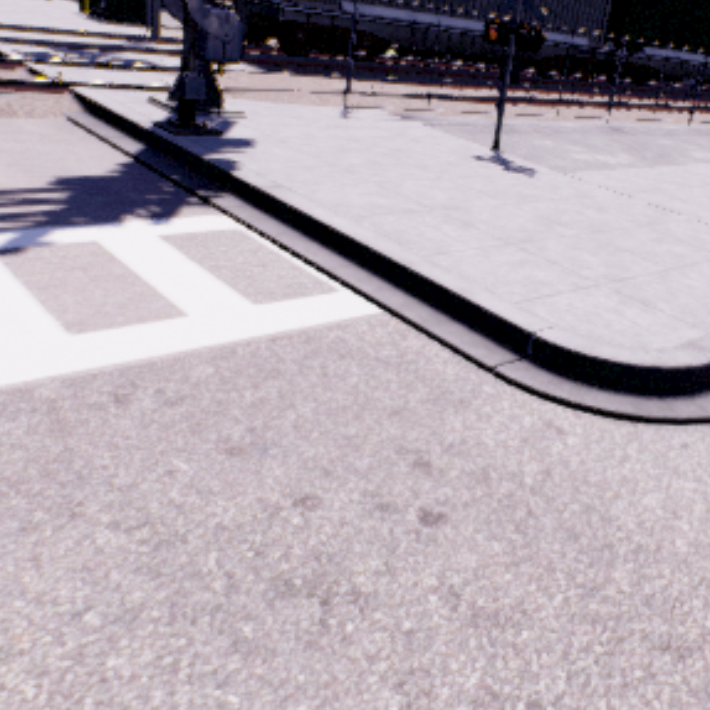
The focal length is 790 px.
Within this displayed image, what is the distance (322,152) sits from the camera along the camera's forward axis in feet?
37.0

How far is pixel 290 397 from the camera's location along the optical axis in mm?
5494

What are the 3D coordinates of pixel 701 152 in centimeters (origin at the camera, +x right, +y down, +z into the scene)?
(867, -508, 1824)

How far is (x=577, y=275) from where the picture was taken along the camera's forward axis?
755 centimetres

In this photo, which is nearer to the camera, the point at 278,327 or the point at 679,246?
the point at 278,327

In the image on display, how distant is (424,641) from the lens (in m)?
3.63

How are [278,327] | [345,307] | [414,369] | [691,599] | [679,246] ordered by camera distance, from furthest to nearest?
[679,246] > [345,307] > [278,327] > [414,369] > [691,599]

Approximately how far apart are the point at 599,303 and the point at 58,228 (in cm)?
509

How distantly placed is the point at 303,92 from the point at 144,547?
12.9 meters

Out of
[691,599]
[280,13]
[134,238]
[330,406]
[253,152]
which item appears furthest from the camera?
[280,13]

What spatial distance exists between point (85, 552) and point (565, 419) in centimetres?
307

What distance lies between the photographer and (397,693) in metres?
3.38

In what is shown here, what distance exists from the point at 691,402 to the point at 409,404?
7.13ft

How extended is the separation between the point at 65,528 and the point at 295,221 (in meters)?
5.00

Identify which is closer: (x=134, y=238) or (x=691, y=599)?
(x=691, y=599)

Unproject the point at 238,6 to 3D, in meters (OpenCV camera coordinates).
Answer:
(-1.69, -5.31, 12.14)

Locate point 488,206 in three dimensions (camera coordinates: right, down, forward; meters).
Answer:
(1.69, -1.86, 9.61)

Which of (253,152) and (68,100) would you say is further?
(68,100)

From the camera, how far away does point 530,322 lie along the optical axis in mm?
6271

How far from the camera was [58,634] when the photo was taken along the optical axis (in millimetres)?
3624

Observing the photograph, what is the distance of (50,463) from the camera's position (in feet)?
15.3

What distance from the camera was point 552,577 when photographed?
402 cm

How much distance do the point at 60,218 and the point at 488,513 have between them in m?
5.65
